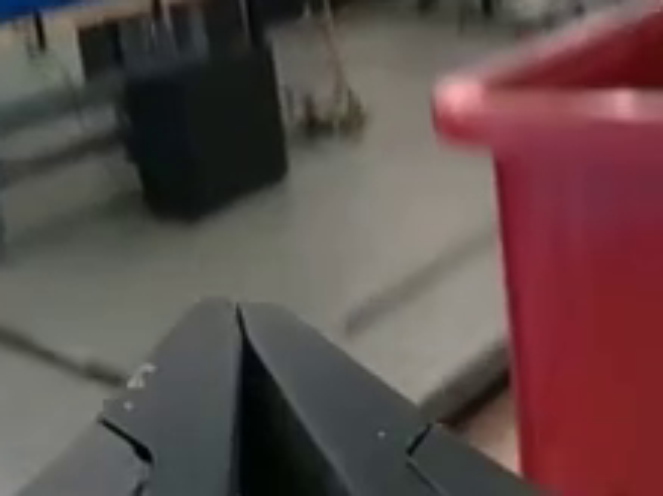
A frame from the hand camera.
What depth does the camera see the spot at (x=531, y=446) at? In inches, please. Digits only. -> 15.3
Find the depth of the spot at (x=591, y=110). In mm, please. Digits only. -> 317
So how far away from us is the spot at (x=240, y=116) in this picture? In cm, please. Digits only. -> 375.9
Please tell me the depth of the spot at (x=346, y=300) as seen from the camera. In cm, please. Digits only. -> 287.5
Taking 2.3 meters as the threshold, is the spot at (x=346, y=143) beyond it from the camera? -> Yes.
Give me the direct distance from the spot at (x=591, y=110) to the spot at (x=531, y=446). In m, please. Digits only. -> 0.137
